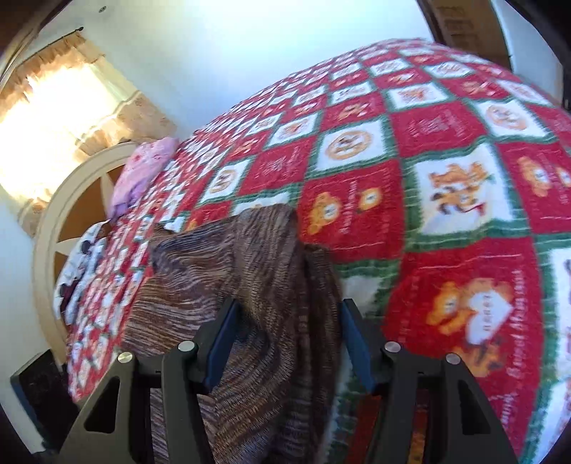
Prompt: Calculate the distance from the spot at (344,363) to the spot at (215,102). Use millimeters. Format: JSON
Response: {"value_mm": 2434}

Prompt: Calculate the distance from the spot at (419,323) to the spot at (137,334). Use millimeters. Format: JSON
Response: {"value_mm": 204}

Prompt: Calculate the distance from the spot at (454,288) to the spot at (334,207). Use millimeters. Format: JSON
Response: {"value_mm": 108}

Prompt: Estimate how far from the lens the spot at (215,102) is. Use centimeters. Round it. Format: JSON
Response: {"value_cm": 183}

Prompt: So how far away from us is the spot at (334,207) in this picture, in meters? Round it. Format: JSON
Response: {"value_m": 0.17}

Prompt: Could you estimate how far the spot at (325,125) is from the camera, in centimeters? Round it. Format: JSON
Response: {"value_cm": 26}

